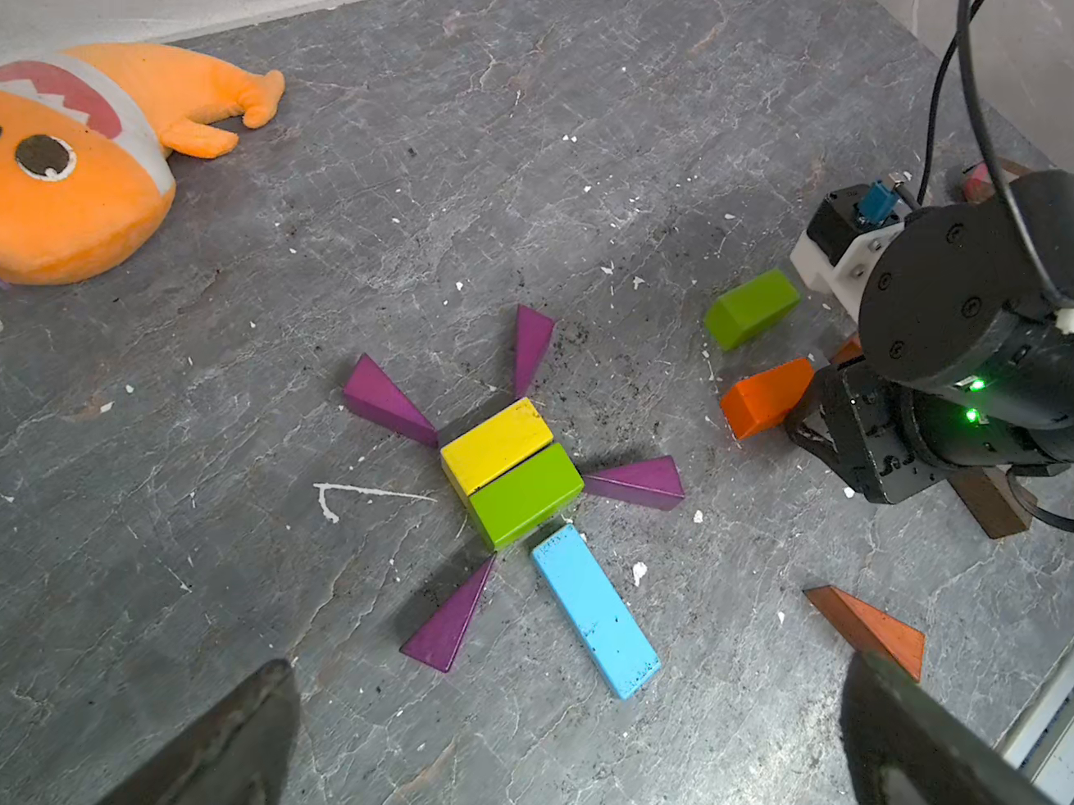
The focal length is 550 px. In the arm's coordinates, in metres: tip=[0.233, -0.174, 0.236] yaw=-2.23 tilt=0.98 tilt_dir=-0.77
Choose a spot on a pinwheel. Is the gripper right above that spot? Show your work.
Pinwheel: pixel (509, 469)
Going straight down, the gripper lands at: (502, 703)
Error right in the picture ~ -0.003 m
Error up in the picture ~ 0.109 m
Picture right, in the arm's axes = (cos(yaw), sin(yaw)) = (cos(-2.23), sin(-2.23)) = (-0.612, -0.790)
Picture up, in the arm's axes = (-sin(yaw), cos(yaw)) = (0.790, -0.612)
Move = error right * picture right + error up * picture up = -0.003 * (-0.612, -0.790) + 0.109 * (0.790, -0.612) = (0.088, -0.064) m
New position = tip + move = (0.233, -0.174) + (0.088, -0.064) = (0.321, -0.238) m
Length of the move = sqrt(0.088**2 + (-0.064)**2) = 0.109 m
Lined up (within 0.02 m)? 0.109 >= 0.02, so no
